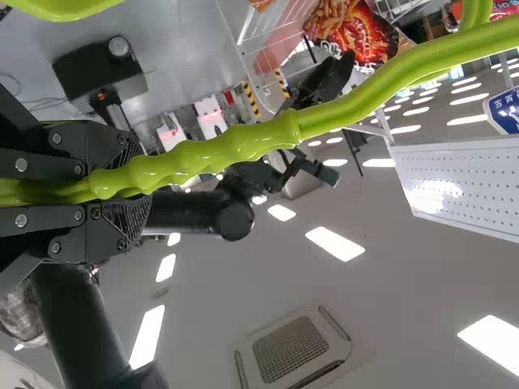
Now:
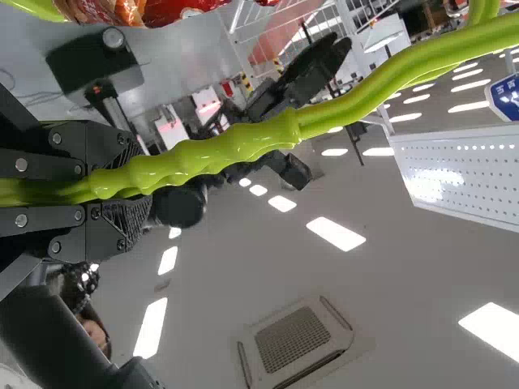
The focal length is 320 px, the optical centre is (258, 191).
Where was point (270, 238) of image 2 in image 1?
[269, 247]
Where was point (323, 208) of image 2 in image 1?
[323, 218]
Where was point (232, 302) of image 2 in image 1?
[230, 311]
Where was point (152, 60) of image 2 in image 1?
[157, 69]
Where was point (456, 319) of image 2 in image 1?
[456, 332]
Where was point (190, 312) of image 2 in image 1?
[187, 320]
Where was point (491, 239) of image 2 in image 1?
[491, 251]
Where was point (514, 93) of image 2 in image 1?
[512, 107]
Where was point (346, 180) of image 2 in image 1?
[346, 190]
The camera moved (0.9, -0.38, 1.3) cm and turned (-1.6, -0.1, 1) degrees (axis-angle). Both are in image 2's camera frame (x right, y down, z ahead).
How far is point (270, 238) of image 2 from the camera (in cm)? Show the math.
Same point in image 1: (269, 247)
Lens distortion: small
With the camera's turn undone = (269, 247) rotated by (1.6, 0.1, -1) degrees = (270, 238)
Disparity in x = 270 - 270 = 0 px, too small to triangulate
Depth by eye ≈ 404.8 cm
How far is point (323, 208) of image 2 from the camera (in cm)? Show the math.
Same point in image 1: (323, 218)
Lens distortion: small
With the camera's turn undone = (323, 218) rotated by (1.6, 0.1, -1) degrees = (324, 208)
Disparity in x = 324 - 323 = 1 px, too small to triangulate
Depth by eye ≈ 415.3 cm
